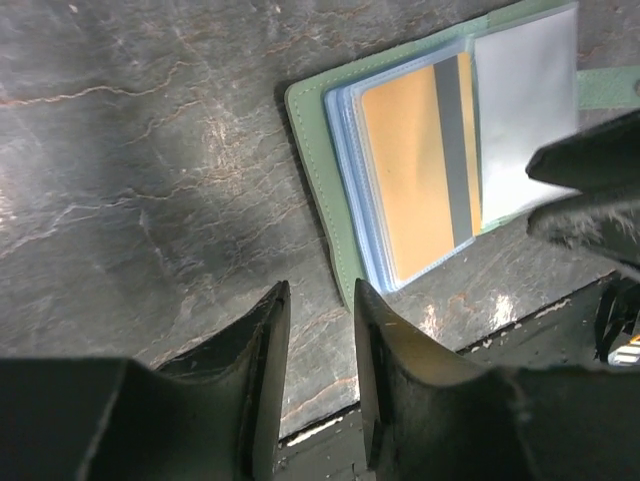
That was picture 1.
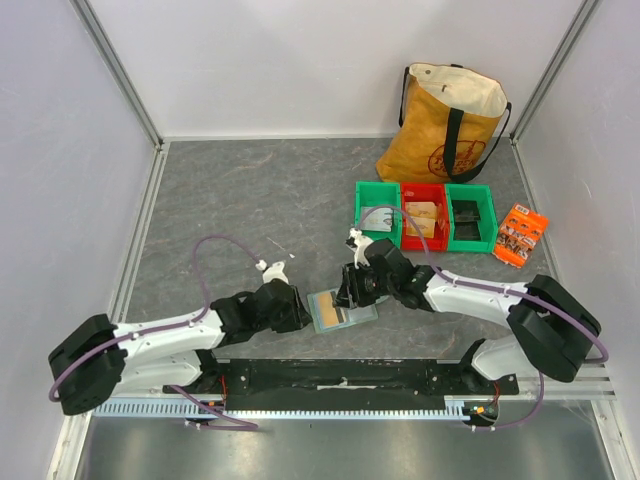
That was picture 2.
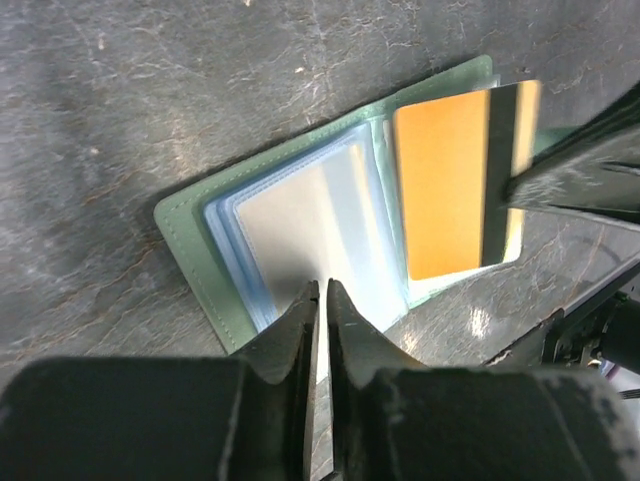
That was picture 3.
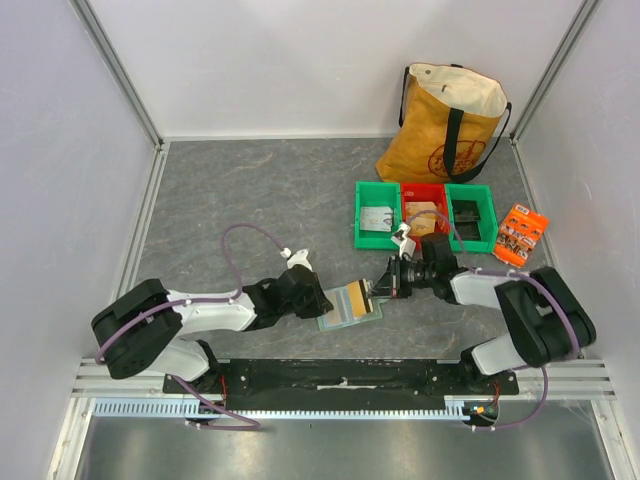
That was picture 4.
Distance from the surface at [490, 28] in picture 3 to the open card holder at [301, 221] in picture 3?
Roughly 13.4 cm
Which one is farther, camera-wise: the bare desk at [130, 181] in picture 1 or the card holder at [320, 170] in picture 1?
The card holder
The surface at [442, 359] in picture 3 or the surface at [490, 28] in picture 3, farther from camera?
The surface at [442, 359] in picture 3
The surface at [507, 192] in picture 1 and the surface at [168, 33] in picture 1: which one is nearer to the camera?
The surface at [168, 33] in picture 1
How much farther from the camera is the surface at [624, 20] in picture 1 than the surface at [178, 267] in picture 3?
9.5 cm
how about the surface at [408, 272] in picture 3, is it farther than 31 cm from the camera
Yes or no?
No
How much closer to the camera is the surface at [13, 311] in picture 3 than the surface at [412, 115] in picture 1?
4.7 cm
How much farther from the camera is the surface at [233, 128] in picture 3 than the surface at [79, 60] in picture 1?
2.2 cm
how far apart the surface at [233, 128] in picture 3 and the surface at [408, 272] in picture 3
Roughly 10.3 cm
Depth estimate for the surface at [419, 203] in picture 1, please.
Roughly 17.1 cm
